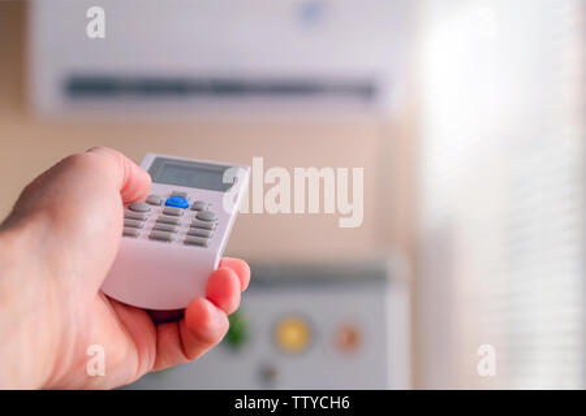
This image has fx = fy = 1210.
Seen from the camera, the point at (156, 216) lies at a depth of 718 millimeters.
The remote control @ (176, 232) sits 707 millimeters from the camera.
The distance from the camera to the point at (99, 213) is 673 millimeters.
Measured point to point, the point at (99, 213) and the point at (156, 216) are 52 millimeters apart.
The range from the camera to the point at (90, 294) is 672 millimeters.
